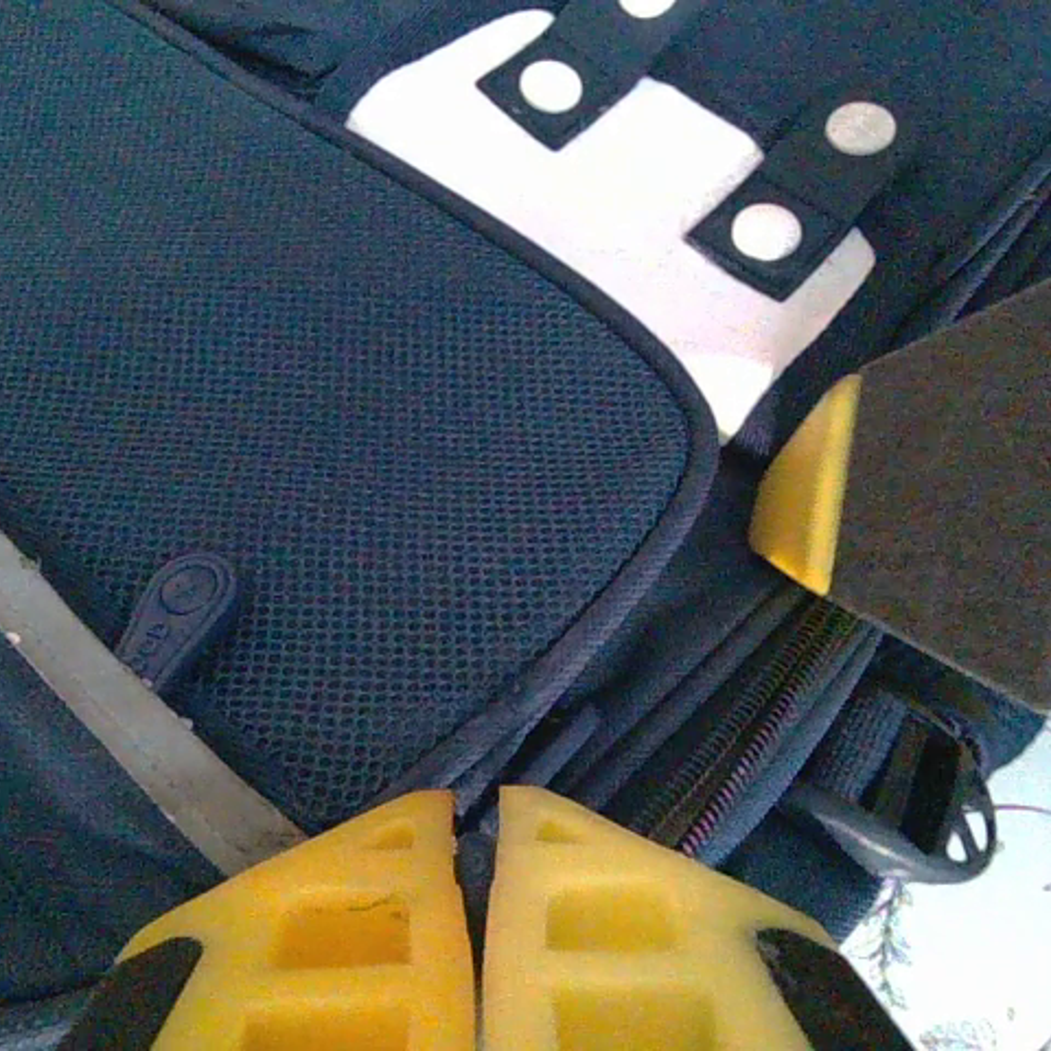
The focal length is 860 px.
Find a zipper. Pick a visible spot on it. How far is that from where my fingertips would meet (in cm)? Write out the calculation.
Where the fingertips would meet: at (479, 839), depth: about 9.4 cm
Zipper: at (682, 798), depth: about 12.5 cm
Ahead = object depth - fingertip depth = 12.5 - 9.4 = 3.1 cm
Right of the fingertips: about 3.0 cm
Down from the fingertips: about 0.6 cm
Total distance = sqrt(ahead^2 + right^2 + down^2) = sqrt(3.1^2 + 3.0^2 + 0.6^2) = 4.4 cm
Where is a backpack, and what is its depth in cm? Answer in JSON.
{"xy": [283, 399], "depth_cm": 14.9}
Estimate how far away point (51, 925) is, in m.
0.115
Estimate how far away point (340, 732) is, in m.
0.120
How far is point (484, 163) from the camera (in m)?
0.187
